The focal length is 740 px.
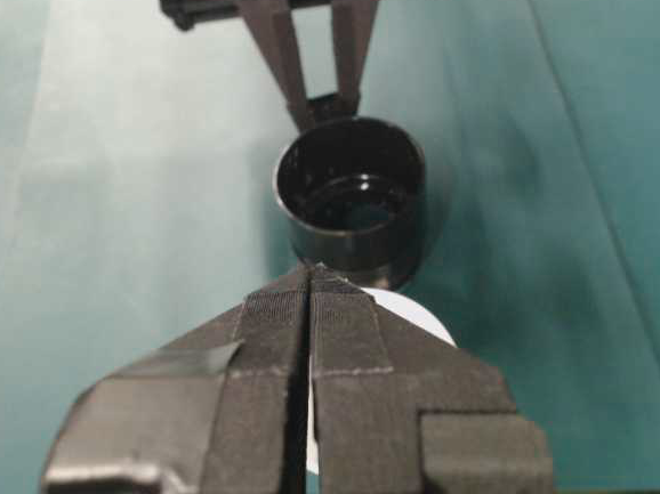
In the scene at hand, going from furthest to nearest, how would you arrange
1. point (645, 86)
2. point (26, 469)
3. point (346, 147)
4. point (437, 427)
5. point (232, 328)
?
point (645, 86), point (346, 147), point (26, 469), point (232, 328), point (437, 427)

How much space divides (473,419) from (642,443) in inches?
11.77

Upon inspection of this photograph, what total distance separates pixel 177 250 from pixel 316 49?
167mm

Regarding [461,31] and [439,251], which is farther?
[461,31]

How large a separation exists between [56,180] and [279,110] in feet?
0.459

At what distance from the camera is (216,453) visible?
66mm

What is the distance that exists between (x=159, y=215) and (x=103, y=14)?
182 mm

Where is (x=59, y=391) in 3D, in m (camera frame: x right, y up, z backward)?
(-0.136, -0.073, -0.371)

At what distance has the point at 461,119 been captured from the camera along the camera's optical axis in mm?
443

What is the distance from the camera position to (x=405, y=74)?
0.465m

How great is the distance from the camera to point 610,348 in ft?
1.177

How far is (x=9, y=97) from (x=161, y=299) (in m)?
0.194

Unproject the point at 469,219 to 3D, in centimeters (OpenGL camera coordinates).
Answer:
(7.6, 1.5, -40.4)

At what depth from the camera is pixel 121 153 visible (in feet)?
1.478

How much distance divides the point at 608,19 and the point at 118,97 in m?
0.315

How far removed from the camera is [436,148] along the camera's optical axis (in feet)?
1.418

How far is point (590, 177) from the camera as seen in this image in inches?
16.24

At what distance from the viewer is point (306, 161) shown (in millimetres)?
392

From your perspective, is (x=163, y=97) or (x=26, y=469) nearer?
(x=26, y=469)

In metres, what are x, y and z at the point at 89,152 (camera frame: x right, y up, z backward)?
(-0.146, 0.058, -0.453)

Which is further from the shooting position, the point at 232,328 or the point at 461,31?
the point at 461,31

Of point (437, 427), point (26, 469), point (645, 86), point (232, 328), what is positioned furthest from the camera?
point (645, 86)

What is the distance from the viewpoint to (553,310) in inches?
14.63
